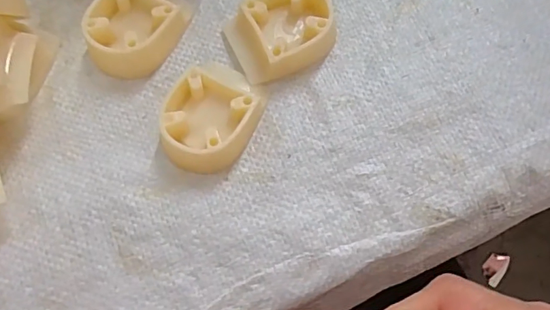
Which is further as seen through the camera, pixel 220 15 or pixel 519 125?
pixel 220 15

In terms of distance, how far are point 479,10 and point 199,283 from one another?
0.232 meters

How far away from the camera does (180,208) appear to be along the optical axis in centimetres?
25.7

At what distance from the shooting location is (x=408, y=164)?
26.3cm

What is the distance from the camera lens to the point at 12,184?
26.5 cm

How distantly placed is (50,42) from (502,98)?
0.270 m

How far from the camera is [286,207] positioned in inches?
10.11

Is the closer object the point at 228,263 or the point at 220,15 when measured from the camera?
the point at 228,263

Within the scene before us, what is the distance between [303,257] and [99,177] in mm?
120

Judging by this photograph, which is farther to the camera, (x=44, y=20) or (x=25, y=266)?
(x=44, y=20)

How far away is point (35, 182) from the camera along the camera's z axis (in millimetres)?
265

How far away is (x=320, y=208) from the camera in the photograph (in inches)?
10.10

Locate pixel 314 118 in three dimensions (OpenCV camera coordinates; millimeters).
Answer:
(23, -21, 272)

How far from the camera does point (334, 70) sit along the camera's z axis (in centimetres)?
28.1

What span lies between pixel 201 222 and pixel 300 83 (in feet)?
0.322

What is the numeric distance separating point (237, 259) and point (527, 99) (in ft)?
0.617

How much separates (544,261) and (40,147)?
3.138ft

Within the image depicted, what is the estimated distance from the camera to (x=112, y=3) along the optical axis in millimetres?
283

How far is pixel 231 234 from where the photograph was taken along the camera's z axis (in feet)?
0.830

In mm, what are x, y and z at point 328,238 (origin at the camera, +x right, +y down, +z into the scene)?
(29, 44, 252)

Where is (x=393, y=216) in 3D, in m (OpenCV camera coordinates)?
(0.064, 0.033, 0.255)
